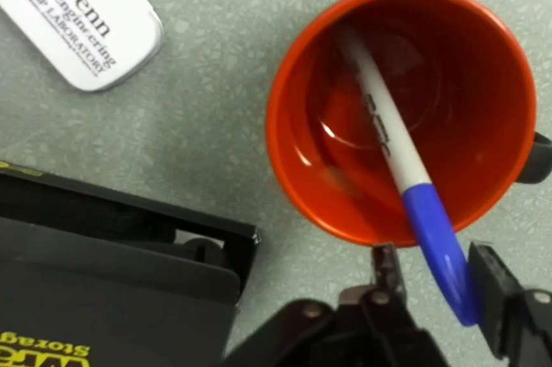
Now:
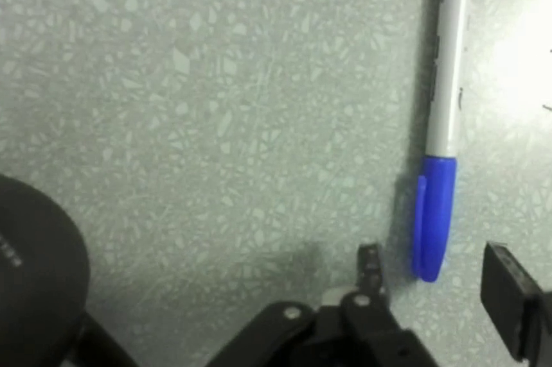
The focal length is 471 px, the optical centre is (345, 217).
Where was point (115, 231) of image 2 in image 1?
hidden
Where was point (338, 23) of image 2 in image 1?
out of view
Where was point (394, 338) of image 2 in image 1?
on the gripper
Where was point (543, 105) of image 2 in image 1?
out of view
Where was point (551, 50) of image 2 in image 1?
out of view
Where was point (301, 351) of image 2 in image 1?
on the gripper
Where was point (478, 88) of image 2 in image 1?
out of view
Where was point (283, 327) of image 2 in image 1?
on the gripper
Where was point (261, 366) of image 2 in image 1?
on the gripper
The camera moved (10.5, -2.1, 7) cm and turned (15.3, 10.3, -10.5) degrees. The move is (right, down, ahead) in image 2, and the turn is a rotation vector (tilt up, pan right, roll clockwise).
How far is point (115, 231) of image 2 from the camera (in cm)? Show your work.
Same point in image 1: hidden, so can't triangulate
Depth: about 17.4 cm
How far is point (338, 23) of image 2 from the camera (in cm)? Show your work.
Same point in image 1: out of view, so can't triangulate
Depth: about 17.1 cm
